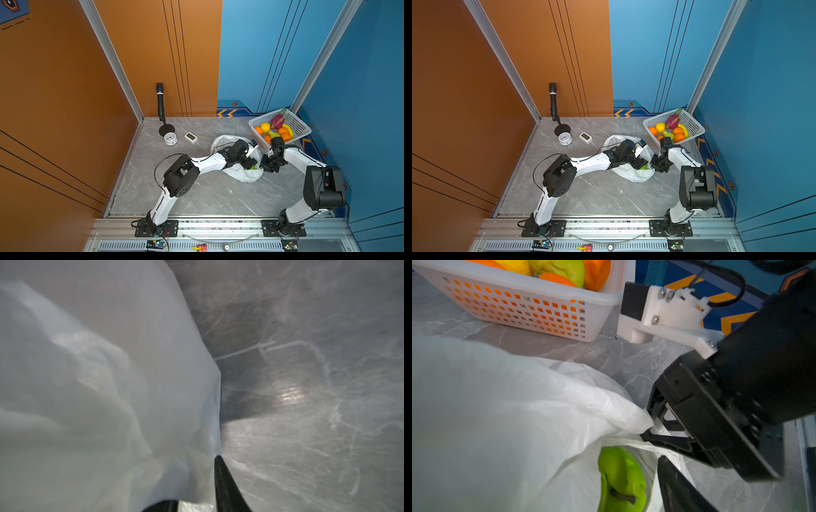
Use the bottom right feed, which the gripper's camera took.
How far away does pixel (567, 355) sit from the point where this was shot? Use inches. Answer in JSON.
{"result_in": 9.1}
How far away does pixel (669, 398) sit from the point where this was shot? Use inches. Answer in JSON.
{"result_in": 3.7}
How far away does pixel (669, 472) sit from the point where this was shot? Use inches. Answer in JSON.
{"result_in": 3.2}
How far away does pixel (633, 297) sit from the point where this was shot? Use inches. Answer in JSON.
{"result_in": 4.8}
